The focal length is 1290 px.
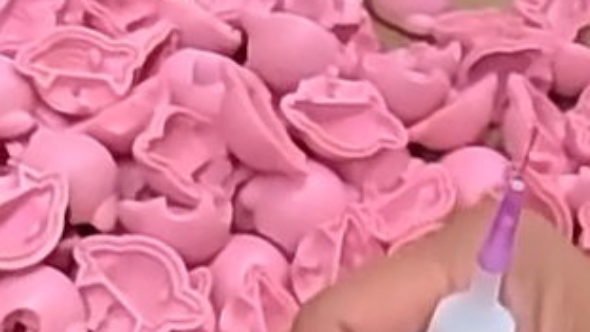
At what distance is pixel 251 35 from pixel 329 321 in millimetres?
153

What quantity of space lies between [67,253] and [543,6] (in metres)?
0.19

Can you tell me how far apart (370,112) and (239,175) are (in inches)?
1.79

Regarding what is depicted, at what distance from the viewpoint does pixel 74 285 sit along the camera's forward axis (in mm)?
335

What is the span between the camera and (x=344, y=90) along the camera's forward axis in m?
0.38

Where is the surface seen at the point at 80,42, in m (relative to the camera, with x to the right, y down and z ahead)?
(-0.063, -0.036, 0.375)

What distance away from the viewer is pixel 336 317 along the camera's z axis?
0.26 m

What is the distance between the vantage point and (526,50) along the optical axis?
0.41 metres

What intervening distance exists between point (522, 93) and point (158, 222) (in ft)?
0.41

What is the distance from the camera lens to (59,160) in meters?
0.35

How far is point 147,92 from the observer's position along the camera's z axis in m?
0.37

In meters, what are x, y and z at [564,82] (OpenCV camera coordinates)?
(0.086, -0.027, 0.415)

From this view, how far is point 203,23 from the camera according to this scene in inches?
15.85

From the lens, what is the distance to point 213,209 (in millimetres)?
350

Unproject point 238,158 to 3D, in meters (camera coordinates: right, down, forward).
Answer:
(-0.016, -0.002, 0.364)

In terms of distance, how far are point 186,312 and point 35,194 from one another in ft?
0.16

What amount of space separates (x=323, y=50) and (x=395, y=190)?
4.7cm

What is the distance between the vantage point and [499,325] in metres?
0.25
